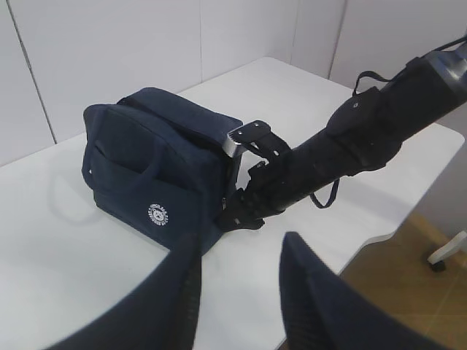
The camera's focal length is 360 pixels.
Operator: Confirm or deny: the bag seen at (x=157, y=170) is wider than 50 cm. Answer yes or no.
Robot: No.
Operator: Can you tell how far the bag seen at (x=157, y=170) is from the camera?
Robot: 44.5 cm.
